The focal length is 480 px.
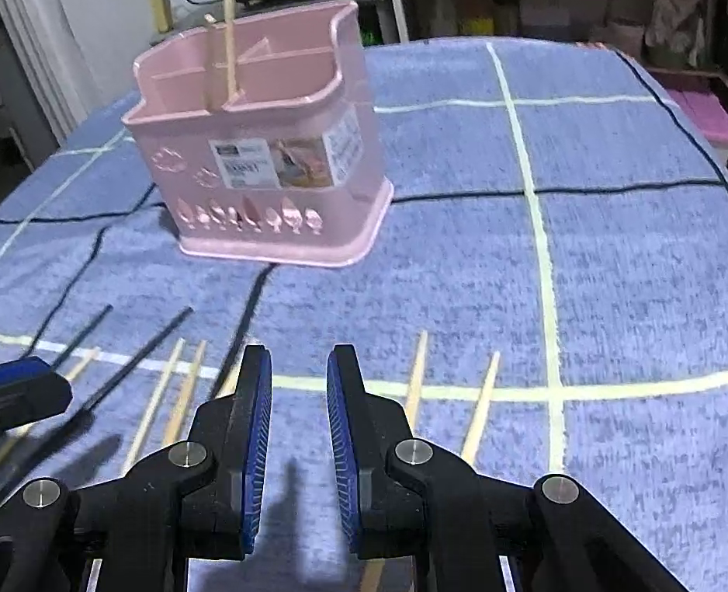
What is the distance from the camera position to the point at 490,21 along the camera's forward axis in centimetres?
126.4

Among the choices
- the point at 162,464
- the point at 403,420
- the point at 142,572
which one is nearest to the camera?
the point at 142,572

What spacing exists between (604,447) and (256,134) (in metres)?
0.234

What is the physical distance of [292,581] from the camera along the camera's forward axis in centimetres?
16.8

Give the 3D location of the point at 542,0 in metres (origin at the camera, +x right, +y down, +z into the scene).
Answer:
(0.575, -0.854, 1.165)

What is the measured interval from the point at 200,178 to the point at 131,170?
23.0cm

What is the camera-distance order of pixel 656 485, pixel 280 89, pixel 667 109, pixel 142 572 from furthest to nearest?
pixel 667 109 > pixel 280 89 > pixel 656 485 > pixel 142 572

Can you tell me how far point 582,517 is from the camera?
2.62 inches

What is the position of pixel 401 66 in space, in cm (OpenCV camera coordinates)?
(5.0, -26.1, 50.6)

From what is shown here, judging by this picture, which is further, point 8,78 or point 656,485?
point 8,78

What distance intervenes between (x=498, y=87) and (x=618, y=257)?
262mm

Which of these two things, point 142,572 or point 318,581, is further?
point 318,581

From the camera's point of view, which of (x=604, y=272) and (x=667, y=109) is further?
(x=667, y=109)

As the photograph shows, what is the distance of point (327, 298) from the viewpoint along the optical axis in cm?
27.7

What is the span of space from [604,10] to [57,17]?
5.290ft

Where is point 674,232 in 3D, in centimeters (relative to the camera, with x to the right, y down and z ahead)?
(19.9, -3.3, 25.6)

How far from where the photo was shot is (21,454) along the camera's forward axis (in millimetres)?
221

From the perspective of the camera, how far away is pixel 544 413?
203mm

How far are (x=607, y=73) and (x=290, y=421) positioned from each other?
0.473 meters

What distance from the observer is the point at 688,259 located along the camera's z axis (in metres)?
0.239

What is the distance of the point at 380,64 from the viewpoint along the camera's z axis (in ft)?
1.682

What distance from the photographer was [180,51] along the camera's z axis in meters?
0.302

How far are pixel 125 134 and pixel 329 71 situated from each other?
16.24 inches
